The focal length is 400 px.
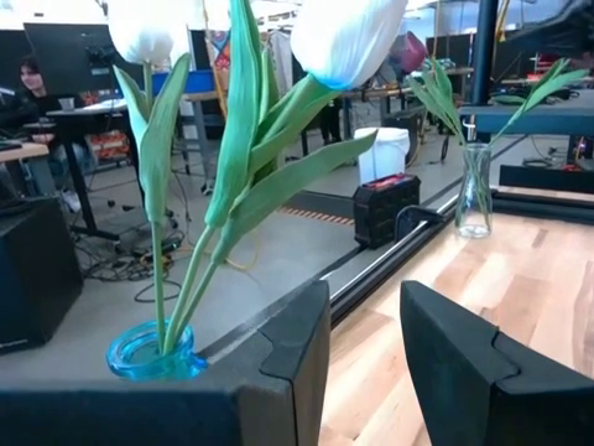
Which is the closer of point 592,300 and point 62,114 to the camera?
point 592,300

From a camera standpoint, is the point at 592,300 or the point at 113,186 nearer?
the point at 592,300

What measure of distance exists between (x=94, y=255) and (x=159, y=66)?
115.74 inches

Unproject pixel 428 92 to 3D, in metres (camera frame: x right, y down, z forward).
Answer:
(0.199, -0.197, 0.591)

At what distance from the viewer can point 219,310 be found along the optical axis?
2081 mm

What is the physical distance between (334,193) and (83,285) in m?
2.178

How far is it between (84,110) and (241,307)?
174.7cm

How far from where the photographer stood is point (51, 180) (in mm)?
2458

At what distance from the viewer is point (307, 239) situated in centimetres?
284.8

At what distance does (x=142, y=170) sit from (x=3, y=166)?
2611 millimetres

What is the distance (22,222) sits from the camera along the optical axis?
1901mm

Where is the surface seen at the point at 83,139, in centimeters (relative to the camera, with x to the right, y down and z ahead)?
(-149.1, -58.7, 293.6)

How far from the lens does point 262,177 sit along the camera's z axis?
20.1 centimetres

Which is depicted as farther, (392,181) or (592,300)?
(392,181)

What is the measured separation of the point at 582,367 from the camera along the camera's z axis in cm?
33.7

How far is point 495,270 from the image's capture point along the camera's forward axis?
1.689 ft

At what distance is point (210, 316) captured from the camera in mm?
2039
